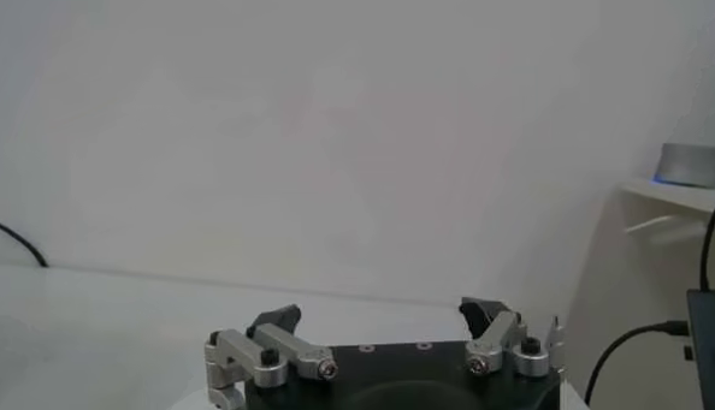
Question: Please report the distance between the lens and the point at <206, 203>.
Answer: roughly 58.0cm

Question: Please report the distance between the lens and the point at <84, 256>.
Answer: roughly 60.3cm

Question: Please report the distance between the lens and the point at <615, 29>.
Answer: roughly 50.8cm

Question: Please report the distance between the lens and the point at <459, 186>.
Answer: roughly 56.1cm

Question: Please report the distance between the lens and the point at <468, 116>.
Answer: roughly 53.9cm

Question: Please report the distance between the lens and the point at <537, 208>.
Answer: roughly 56.3cm

